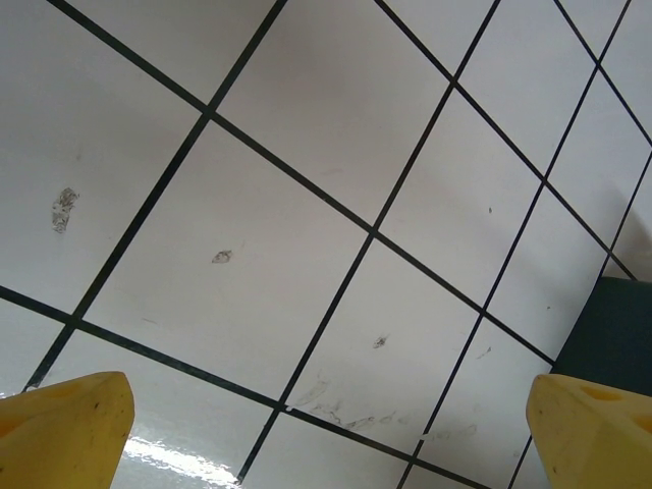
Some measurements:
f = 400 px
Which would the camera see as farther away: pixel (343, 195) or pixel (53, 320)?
pixel (343, 195)
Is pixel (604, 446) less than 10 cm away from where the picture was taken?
yep
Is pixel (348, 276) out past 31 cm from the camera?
nope
